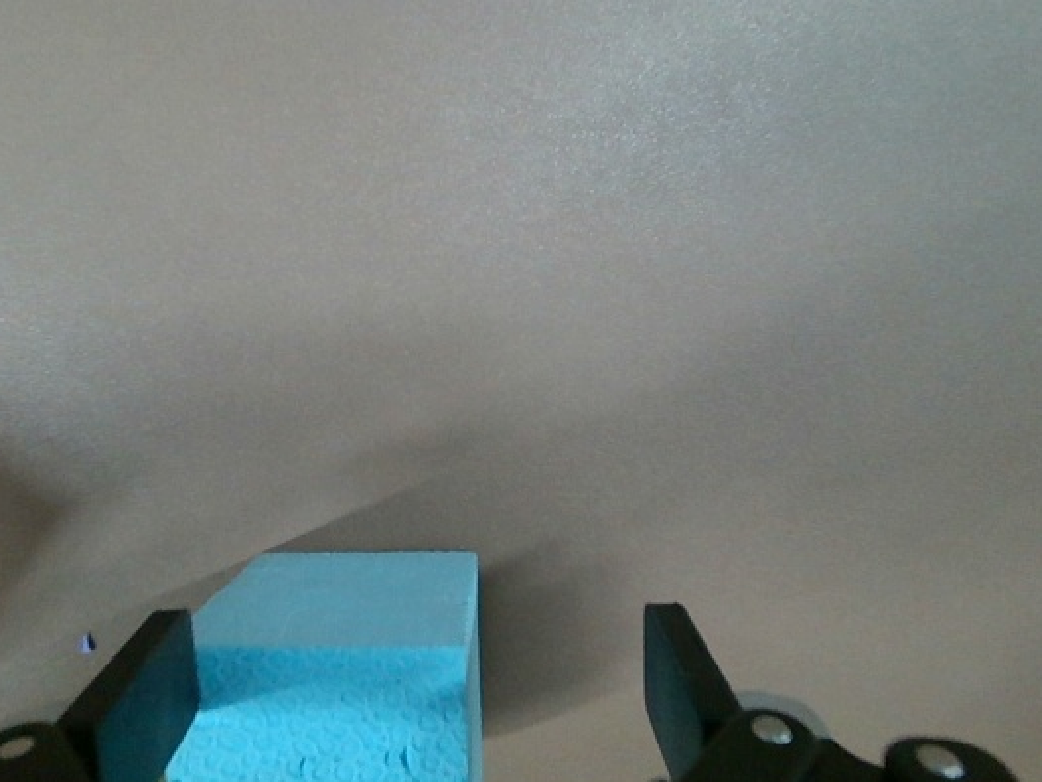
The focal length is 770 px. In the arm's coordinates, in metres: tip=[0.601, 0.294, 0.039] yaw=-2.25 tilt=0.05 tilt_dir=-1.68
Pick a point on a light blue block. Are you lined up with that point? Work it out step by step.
Light blue block: at (340, 688)
Spot straight below the gripper: (422, 613)
Offset right in the picture ≈ -0.016 m
Offset up in the picture ≈ -0.007 m
Picture right, in the arm's axes = (cos(yaw), sin(yaw)) = (cos(-2.25), sin(-2.25)) = (-0.628, -0.778)
Picture up, in the arm's axes = (-sin(yaw), cos(yaw)) = (0.778, -0.628)
Move = offset right * picture right + offset up * picture up = -0.016 * (-0.628, -0.778) + (-0.007) * (0.778, -0.628) = (0.005, 0.017) m
Target = tip + move = (0.601, 0.294) + (0.005, 0.017) = (0.606, 0.311) m
Length of the move = sqrt(0.005^2 + 0.017^2) = 0.018 m
Lined up (within 0.02 m)? 0.018 < 0.02, so yes
